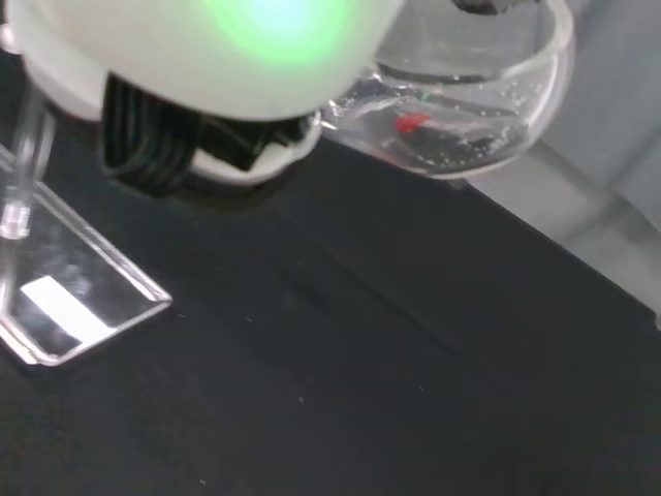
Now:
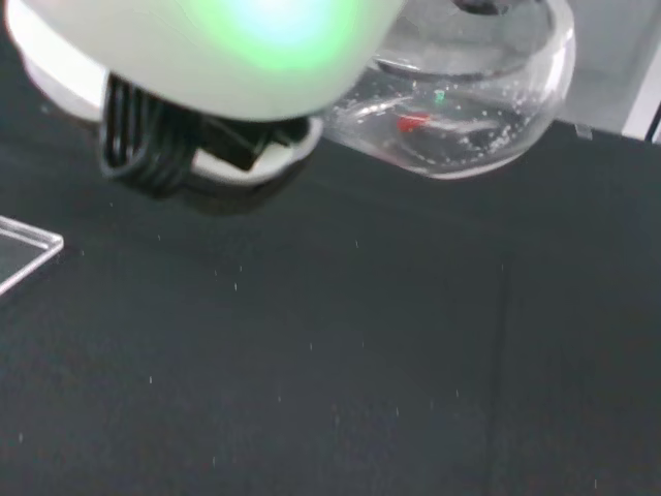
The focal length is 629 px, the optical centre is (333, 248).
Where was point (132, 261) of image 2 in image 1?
[222, 335]
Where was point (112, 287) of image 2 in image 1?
[198, 358]
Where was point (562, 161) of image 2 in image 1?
[637, 352]
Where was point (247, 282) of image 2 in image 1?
[315, 393]
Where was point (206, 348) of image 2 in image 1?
[263, 456]
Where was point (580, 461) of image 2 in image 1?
out of view
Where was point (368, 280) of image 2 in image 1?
[424, 429]
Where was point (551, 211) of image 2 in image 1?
[613, 407]
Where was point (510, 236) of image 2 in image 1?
[569, 423]
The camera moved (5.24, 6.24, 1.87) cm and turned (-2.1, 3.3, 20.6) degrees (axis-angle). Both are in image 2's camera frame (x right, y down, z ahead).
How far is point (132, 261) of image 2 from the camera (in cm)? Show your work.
Same point in image 1: (222, 335)
Lens distortion: small
With the camera's turn undone = (222, 335) rotated by (2.1, -3.3, -20.6) degrees = (220, 353)
Parallax in y = 353 − 261 = 92 px
Pixels from centre = 353 − 248 = 105 px
Depth = (focal length × move down − pixels from centre × move ahead) / parallax = (629 × 6.24 − 105 × 1.87) / 92 = (3924.96 − 196.35) / 92 = 3728.61 / 92 = 40.5 cm
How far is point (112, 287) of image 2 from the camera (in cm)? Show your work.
Same point in image 1: (198, 358)
Lens distortion: small
With the camera's turn undone = (198, 358) rotated by (2.1, -3.3, -20.6) degrees = (205, 383)
Parallax in y = 383 − 287 = 96 px
Pixels from centre = 383 − 248 = 135 px
Depth = (focal length × move down − pixels from centre × move ahead) / parallax = (629 × 6.24 − 135 × 1.87) / 96 = (3924.96 − 252.45) / 96 = 3672.51 / 96 = 38.3 cm
